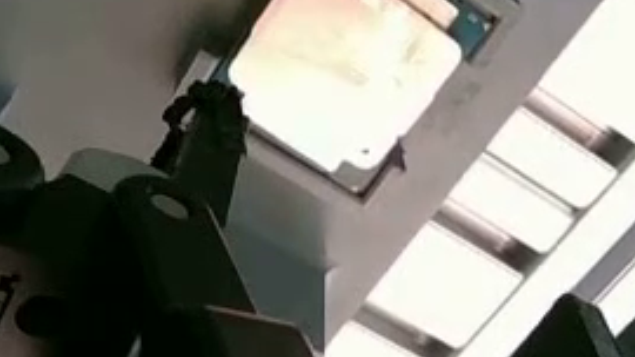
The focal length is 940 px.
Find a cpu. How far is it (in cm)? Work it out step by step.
Location: (344, 57)
Edges: (262, 14), (410, 125)
Span in pixels = sqrt((410 - 262)**2 + (125 - 14)**2) = 185 px
Real span ~ 4.3 cm
Distance = focal length * real span / span in pixels = 940 * 4.3 / 185 = 21.8 cm
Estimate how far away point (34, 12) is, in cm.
22.1
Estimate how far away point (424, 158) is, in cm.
24.1
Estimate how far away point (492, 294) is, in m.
0.273
